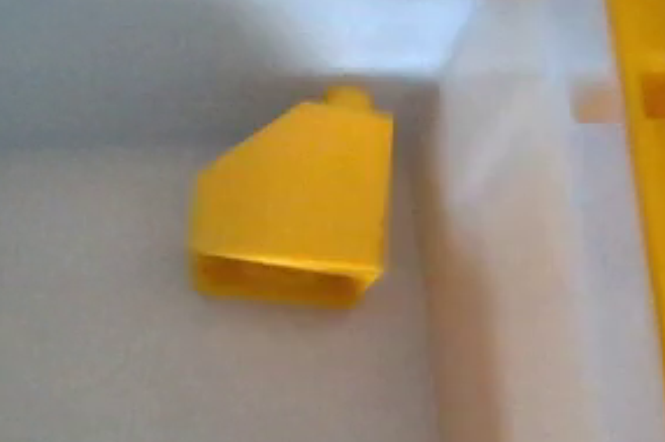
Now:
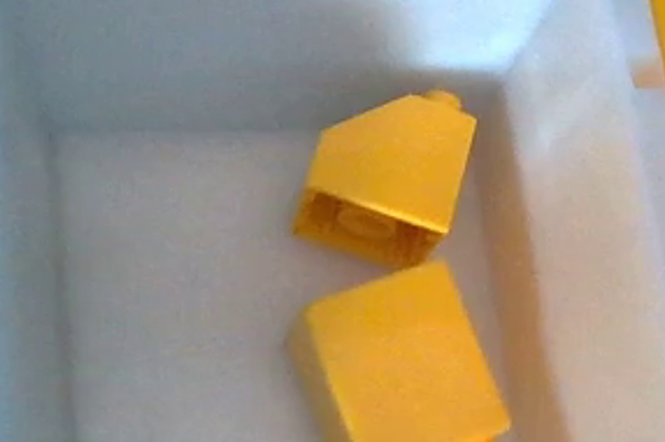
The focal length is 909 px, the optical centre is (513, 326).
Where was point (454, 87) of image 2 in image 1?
[369, 87]
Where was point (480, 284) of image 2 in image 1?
[413, 338]
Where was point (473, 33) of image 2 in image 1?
[384, 33]
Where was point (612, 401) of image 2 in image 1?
out of view
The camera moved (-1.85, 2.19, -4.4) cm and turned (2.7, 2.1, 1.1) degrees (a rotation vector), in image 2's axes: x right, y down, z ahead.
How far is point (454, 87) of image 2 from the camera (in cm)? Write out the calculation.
Same point in image 1: (369, 87)
Lens distortion: small
Without the rotation = (369, 87) rotated by (-2.7, -2.1, -1.1) degrees = (332, 134)
Parallax in x = 332 − 454 = -122 px
Pixels from centre = 332 − 513 = -181 px
Depth = (focal length × move right − pixels from centre × move ahead) / parallax = (909 × (-1.85) − (-181) × (-4.4)) / (-122) = (-1681.65 − 796.4) / (-122) = -2478.05 / (-122) = 20.3 cm
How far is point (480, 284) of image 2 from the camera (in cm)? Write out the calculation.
Same point in image 1: (413, 338)
Lens distortion: small
Without the rotation = (413, 338) rotated by (-2.7, -2.1, -1.1) degrees = (380, 383)
Parallax in x = 380 − 480 = -100 px
Pixels from centre = 380 − 513 = -133 px
Depth = (focal length × move right − pixels from centre × move ahead) / parallax = (909 × (-1.85) − (-133) × (-4.4)) / (-100) = (-1681.65 − 585.2) / (-100) = -2266.85 / (-100) = 22.7 cm
